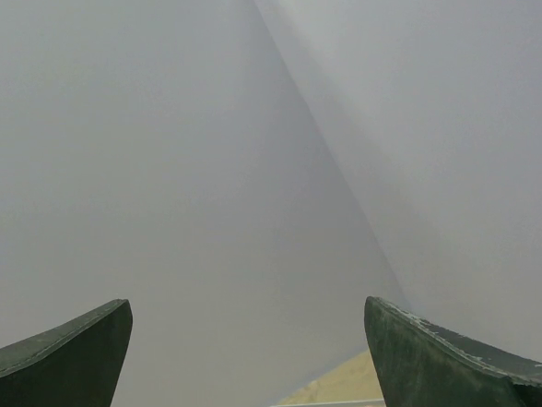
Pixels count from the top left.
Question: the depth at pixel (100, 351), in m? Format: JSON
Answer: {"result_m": 0.110}

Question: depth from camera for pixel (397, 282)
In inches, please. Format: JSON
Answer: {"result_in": 36.8}

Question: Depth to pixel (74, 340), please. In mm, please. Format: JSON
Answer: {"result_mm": 94}

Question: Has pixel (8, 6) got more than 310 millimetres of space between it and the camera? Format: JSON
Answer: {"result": true}

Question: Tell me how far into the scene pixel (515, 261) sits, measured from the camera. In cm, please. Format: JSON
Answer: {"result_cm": 44.5}

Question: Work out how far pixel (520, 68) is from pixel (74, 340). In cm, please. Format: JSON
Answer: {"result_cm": 34.0}

